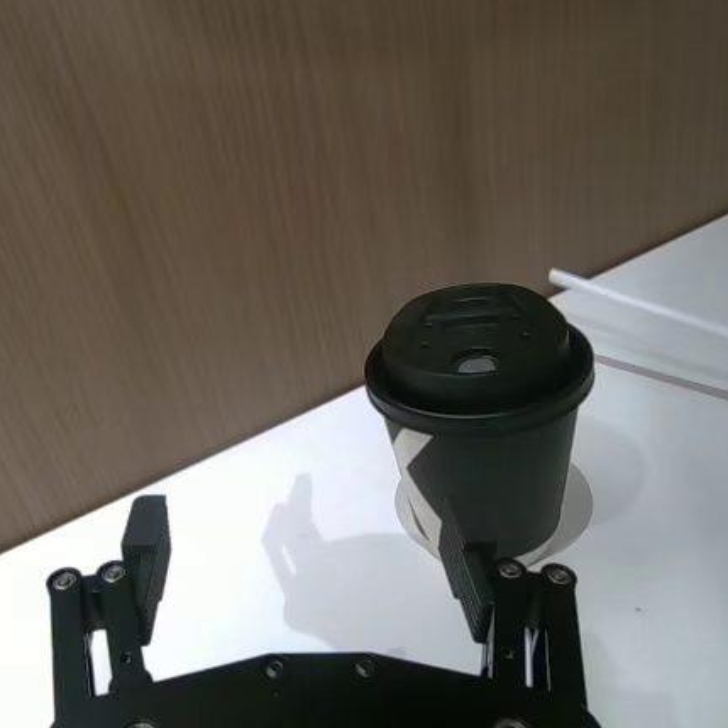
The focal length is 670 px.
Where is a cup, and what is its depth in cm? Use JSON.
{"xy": [479, 375], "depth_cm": 23.5}
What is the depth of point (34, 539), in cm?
37.9
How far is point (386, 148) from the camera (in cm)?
39.0
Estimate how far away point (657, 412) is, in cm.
36.4
